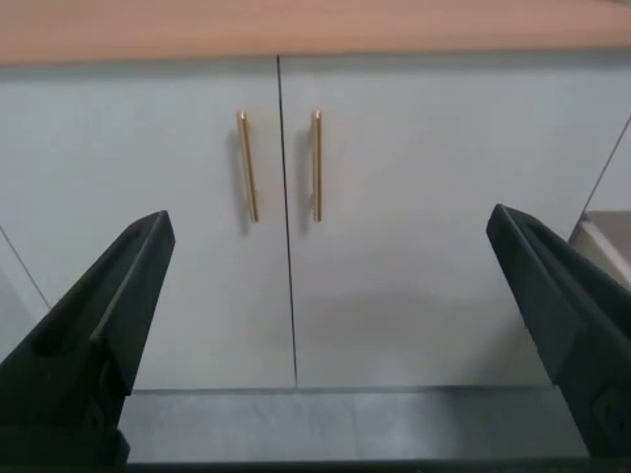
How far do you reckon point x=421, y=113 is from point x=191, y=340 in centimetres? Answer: Just about 50.1 cm.
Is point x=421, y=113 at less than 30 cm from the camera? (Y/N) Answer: N.
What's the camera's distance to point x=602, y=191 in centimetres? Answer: I'd say 53.8 cm.
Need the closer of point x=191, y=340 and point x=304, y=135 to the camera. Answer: Point x=304, y=135 is the nearer one.
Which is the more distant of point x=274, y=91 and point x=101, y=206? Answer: Point x=101, y=206 lies farther out.
